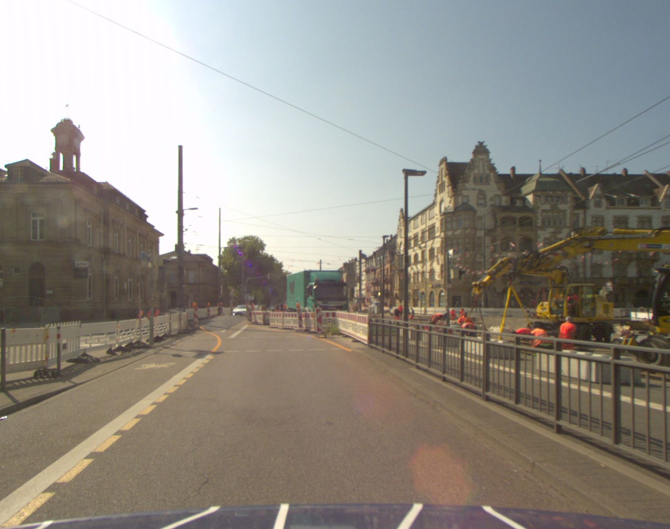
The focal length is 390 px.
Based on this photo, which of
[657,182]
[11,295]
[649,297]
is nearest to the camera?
[649,297]

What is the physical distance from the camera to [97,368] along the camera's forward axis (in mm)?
9585

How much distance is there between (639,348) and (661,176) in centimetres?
7413

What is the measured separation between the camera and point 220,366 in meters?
10.1

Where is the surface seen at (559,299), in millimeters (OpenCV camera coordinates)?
(11332, 1927, 22007)

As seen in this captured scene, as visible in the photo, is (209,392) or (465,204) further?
(465,204)

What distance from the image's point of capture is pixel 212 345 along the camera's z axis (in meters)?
14.8

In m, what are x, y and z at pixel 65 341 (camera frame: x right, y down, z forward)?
(-6.65, 1.87, 8.74)

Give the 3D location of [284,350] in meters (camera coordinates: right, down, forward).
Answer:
(-1.81, 2.94, 13.02)

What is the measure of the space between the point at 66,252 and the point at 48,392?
2504 cm

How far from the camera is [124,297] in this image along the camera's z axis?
34.9 metres

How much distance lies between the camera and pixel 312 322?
66.8 feet

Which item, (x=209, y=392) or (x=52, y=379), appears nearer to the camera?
(x=209, y=392)

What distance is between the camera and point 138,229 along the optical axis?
3942cm

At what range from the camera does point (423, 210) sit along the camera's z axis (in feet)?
247

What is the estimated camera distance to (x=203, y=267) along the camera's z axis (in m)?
75.0

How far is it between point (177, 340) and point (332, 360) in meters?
9.00

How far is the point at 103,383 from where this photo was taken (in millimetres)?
7932

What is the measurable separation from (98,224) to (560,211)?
6004 cm

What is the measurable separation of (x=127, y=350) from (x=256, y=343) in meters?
4.90

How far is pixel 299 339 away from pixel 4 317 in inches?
892

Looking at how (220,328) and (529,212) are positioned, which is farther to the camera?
(529,212)

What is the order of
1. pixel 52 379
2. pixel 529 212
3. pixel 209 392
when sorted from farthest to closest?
pixel 529 212, pixel 52 379, pixel 209 392
